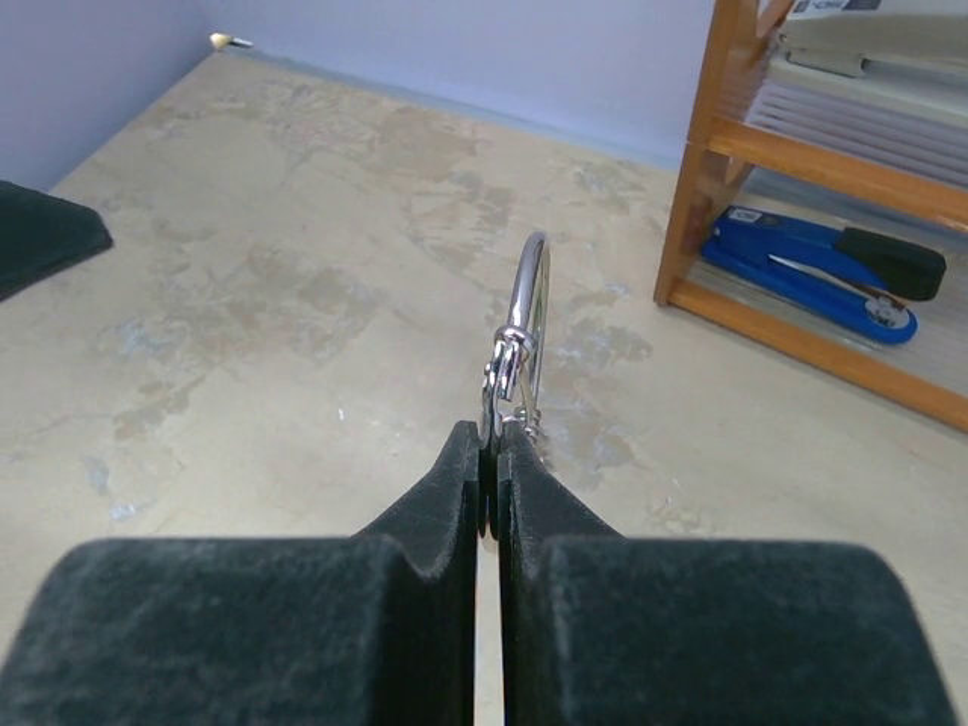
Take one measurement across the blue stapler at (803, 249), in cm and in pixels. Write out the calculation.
Real size ≈ 13.6 cm
Endpoints: (723, 213), (914, 300)
Size in the image = √((914 − 723)² + (300 − 213)²) = 210 px
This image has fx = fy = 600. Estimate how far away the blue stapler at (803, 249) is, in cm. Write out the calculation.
Depth = focal length × real size / size in the image = 600 × 13.6 / 210 = 38.9 cm
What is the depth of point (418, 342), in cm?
45.3
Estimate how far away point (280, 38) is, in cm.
67.9
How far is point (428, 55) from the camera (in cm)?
59.5
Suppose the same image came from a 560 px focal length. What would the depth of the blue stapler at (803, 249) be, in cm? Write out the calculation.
Depth = focal length × real size / size in the image = 560 × 13.6 / 210 = 36.3 cm
